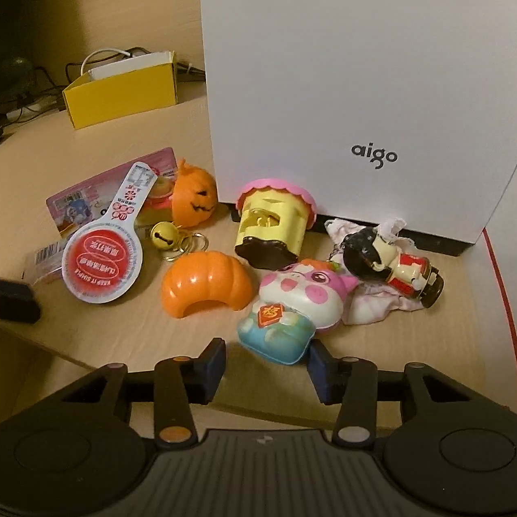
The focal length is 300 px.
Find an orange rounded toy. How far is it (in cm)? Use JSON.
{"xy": [205, 275], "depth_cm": 17.9}
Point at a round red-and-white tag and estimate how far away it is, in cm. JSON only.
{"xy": [102, 257], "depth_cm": 19.2}
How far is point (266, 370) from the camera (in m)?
0.170
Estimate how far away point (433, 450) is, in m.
0.047
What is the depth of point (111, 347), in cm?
17.6
